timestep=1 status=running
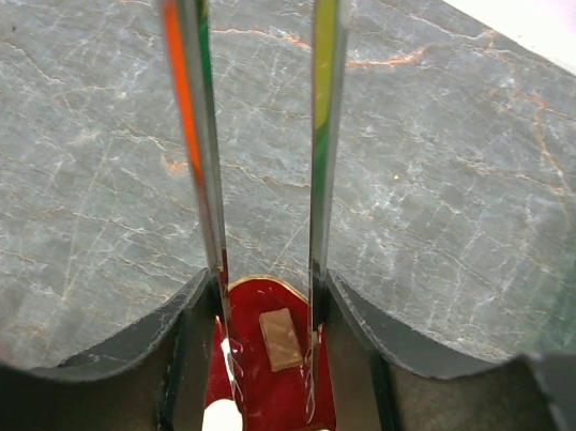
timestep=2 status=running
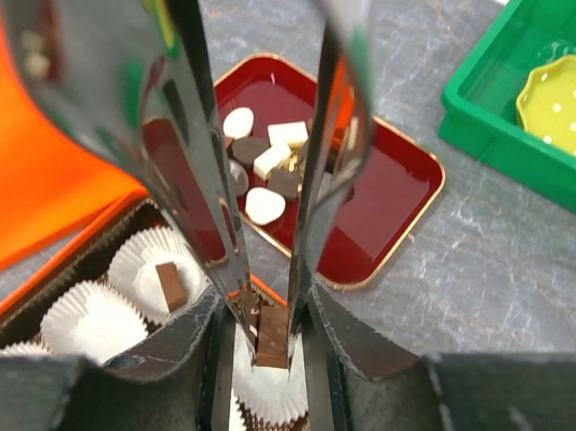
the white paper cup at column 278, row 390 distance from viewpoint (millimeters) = 288
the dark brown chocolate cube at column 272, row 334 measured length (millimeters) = 19
